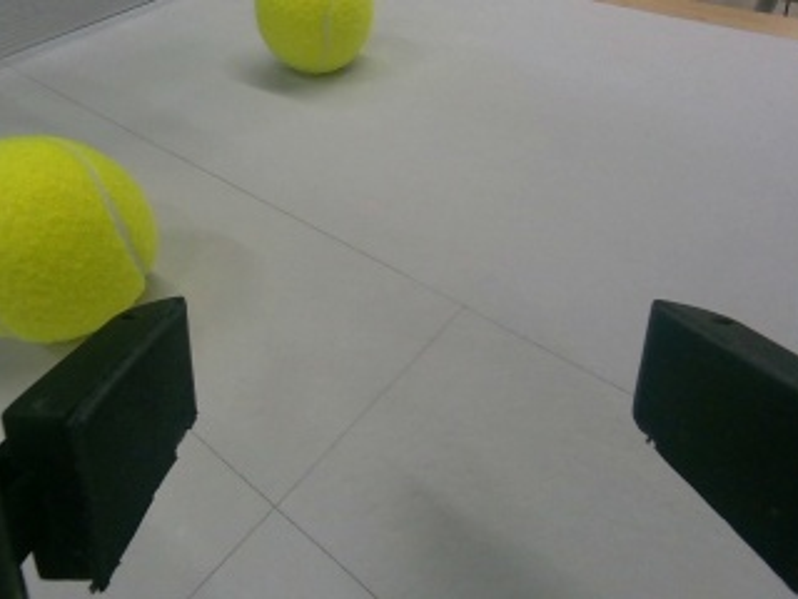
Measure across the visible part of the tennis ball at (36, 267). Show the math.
True size ≈ 6.1 cm
Opposite edges: (36, 138), (36, 340)
Size in the image = 340 - 138 = 202 px
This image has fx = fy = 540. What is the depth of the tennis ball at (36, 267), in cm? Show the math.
Distance = focal length · true size / size in the image = 540 · 6.1 / 202 = 16.3 cm
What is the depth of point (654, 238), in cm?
21.5
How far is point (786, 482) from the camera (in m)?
0.067
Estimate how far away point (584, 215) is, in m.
0.226
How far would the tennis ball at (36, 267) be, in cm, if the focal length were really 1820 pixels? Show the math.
Distance = focal length · true size / size in the image = 1820 · 6.1 / 202 = 55.0 cm
